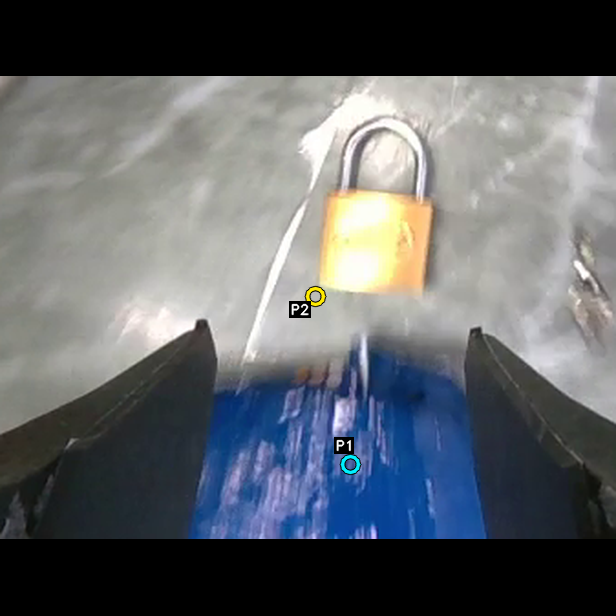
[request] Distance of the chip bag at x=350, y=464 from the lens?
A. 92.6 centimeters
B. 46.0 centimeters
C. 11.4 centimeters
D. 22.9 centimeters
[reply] D
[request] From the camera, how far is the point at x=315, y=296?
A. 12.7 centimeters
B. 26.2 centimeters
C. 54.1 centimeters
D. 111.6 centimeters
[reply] B
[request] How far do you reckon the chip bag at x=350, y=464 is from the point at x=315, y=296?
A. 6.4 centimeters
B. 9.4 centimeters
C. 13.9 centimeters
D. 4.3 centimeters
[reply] A
